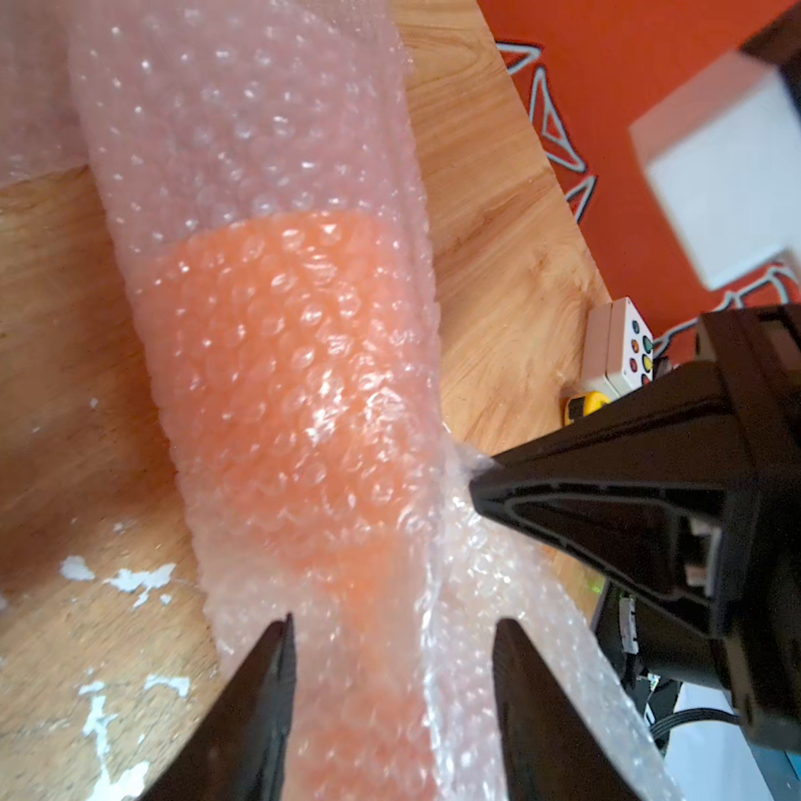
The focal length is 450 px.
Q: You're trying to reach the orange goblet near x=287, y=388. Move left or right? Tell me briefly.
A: Going by the photo, left.
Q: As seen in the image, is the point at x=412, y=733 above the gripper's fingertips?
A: No.
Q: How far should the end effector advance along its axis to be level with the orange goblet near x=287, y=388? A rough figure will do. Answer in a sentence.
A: It's 53 millimeters.
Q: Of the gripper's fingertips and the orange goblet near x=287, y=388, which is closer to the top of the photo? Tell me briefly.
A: The orange goblet near x=287, y=388 is nearer the top of the photo than the gripper's fingertips.
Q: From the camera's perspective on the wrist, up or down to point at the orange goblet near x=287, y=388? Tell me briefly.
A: Needs to go up.
